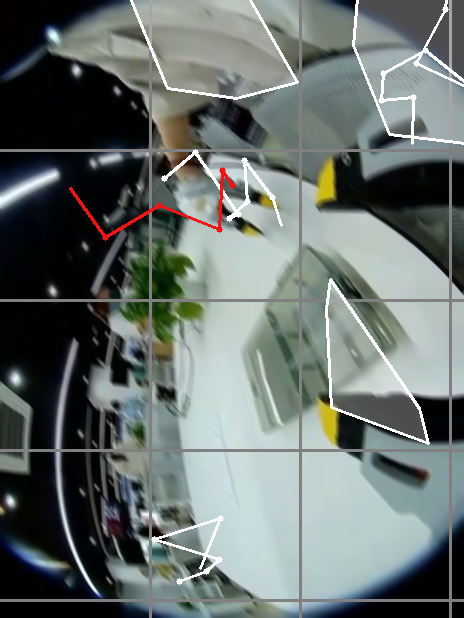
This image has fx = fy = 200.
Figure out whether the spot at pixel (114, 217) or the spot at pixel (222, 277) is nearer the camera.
The spot at pixel (222, 277).
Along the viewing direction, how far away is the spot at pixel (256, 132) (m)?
Approx. 2.178 m.
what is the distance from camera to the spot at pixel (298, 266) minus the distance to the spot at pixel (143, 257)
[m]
Approx. -0.445 m.
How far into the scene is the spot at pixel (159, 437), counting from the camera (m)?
Approx. 0.903 m.
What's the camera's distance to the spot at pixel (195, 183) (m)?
Approx. 0.275 m.
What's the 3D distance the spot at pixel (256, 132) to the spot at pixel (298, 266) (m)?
Approx. 3.137 m.
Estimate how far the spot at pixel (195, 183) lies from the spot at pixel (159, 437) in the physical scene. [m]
Approx. 1.170 m.
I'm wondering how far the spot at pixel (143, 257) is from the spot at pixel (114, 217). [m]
Approx. 1.631 m.
